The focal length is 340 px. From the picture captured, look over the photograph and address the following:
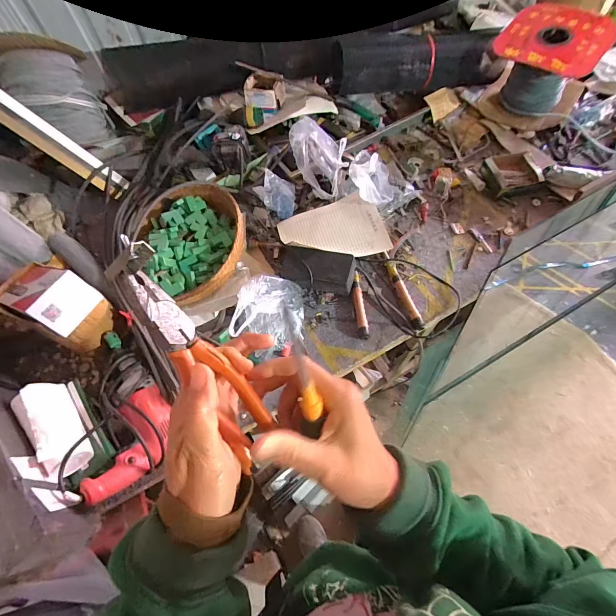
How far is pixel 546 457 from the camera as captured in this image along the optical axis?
1321 millimetres

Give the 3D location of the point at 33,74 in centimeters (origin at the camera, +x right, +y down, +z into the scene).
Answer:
(-69.2, -59.0, 87.6)

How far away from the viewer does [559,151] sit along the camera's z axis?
1.03 meters

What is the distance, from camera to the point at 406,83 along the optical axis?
1.15m

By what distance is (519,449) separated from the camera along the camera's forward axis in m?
1.35

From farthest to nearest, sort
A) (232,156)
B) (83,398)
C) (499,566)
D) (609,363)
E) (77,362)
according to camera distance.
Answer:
(609,363) → (232,156) → (77,362) → (83,398) → (499,566)

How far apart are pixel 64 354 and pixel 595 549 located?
182.0 centimetres

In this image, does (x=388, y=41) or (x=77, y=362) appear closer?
(x=77, y=362)

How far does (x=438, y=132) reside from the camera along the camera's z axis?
1.07 metres

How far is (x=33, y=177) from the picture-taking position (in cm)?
100.9

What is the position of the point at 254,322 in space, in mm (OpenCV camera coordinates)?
(-116, 32, 744)

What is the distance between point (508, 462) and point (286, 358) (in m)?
1.47

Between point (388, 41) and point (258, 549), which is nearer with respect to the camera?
point (388, 41)

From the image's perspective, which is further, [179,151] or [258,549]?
[258,549]

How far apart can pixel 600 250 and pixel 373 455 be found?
2.11 meters

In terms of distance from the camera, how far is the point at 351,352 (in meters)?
0.76

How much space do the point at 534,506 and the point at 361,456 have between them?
145.5cm

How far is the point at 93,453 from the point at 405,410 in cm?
116.3

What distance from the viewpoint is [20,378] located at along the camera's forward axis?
2.516 ft

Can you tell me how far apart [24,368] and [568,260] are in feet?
7.56

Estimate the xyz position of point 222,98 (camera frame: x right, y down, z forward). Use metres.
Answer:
(-0.254, -0.624, 1.028)

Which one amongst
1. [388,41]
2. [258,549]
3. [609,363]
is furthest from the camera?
[609,363]

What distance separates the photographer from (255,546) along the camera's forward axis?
1264 millimetres
